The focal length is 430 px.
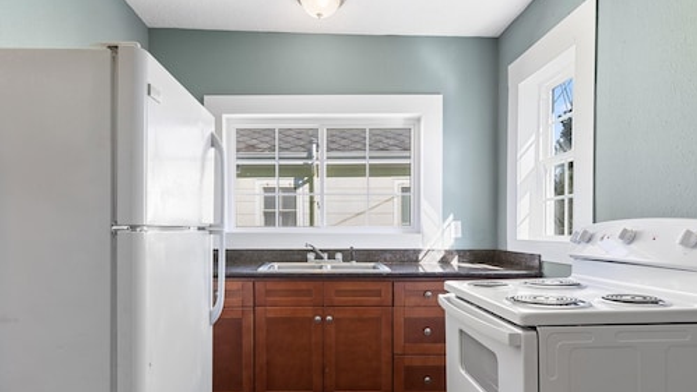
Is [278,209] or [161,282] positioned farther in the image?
[278,209]

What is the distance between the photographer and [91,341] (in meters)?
0.95

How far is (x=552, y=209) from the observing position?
2.67 meters

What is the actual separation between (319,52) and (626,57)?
5.93 feet

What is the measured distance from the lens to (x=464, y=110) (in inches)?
123

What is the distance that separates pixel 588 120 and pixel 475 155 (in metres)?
1.04

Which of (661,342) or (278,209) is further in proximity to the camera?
(278,209)

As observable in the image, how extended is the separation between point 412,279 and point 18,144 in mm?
2042

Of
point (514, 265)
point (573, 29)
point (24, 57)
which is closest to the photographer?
point (24, 57)

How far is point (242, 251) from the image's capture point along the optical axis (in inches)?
117

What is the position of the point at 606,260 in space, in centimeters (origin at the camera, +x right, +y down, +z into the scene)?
(96, 24, 170)

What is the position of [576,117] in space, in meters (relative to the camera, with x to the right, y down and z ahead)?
(1.10, -0.38, 2.21)

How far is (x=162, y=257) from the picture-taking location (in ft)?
3.53

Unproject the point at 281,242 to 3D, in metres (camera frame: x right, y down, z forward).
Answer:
(-0.48, 0.32, 2.99)

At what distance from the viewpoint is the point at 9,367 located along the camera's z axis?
3.02 feet

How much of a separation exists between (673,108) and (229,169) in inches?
97.3

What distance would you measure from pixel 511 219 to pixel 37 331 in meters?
2.62

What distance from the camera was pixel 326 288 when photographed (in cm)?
249

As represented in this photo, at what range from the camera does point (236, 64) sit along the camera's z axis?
9.72 ft

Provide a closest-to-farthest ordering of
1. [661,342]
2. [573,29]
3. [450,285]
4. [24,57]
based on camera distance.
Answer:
[24,57] → [661,342] → [450,285] → [573,29]

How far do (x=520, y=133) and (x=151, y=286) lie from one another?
97.0 inches

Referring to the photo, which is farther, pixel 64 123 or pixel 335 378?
pixel 335 378

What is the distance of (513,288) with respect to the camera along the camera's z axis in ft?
5.51
